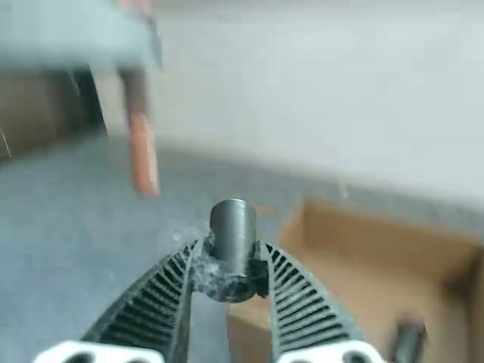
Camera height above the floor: 8.8 inches
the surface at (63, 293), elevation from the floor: 0.0 inches
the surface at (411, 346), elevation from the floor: 0.6 inches
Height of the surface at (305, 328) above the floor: 6.0 inches
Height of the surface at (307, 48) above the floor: 6.4 inches
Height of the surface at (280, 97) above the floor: 3.8 inches
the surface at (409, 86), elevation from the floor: 4.8 inches
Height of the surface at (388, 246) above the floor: 0.6 inches
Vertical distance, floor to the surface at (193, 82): 4.3 inches
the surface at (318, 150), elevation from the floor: 0.9 inches
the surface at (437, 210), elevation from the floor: 0.0 inches
